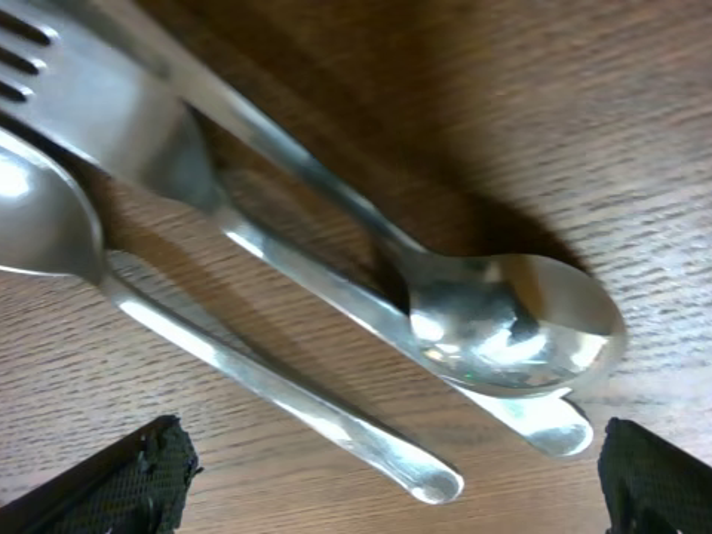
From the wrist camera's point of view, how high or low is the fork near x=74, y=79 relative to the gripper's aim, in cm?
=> up by 6.5
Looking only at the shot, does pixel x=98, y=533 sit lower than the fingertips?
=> yes
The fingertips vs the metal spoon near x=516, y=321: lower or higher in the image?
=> lower
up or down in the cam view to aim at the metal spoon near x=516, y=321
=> up
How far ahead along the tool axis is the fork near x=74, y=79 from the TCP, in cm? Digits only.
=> 2.8
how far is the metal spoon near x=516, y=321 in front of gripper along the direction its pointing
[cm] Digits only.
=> 2.4
